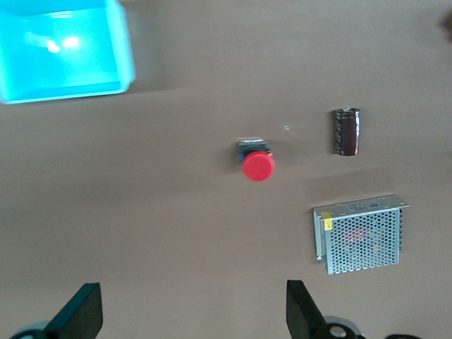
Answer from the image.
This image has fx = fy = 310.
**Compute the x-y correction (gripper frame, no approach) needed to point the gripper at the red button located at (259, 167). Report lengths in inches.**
Right: 2.4 in, up: 1.8 in.

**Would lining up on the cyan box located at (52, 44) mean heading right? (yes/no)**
No.

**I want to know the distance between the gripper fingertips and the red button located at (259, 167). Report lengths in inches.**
Approximately 9.2 in.

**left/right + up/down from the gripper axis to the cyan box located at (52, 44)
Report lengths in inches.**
Left: 7.9 in, up: 7.9 in.

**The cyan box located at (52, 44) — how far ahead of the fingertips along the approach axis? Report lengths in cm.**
Approximately 25.3 cm.

